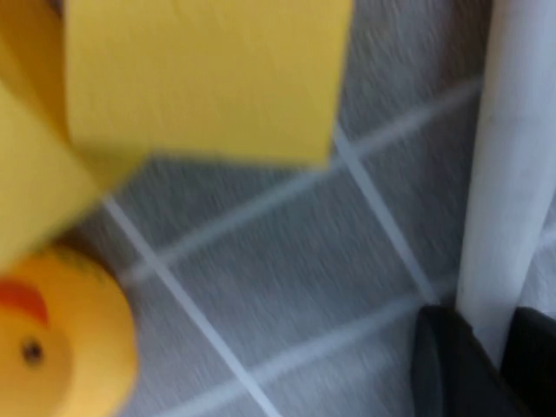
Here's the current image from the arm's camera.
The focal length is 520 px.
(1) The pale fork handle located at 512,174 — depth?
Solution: Around 9.1cm
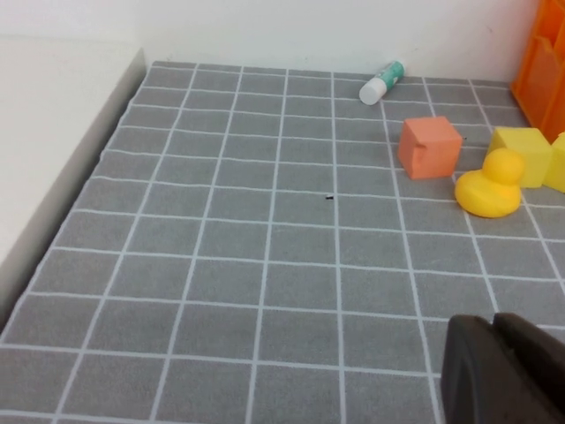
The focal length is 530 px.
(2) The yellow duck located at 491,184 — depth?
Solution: Around 39.2cm
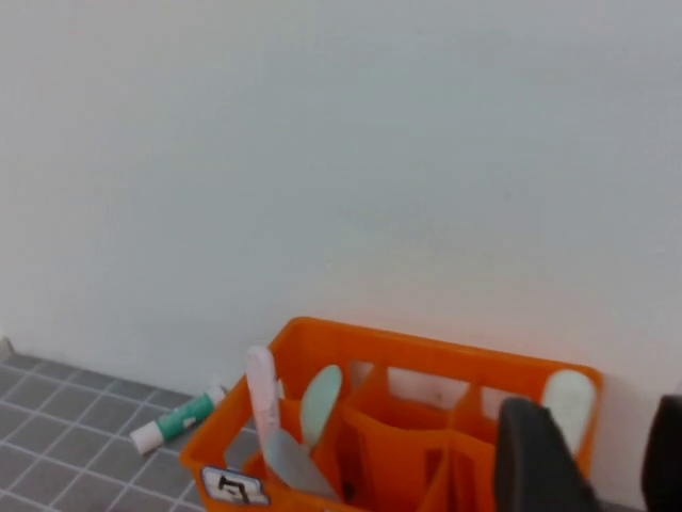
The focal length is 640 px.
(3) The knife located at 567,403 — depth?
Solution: Around 36.0cm
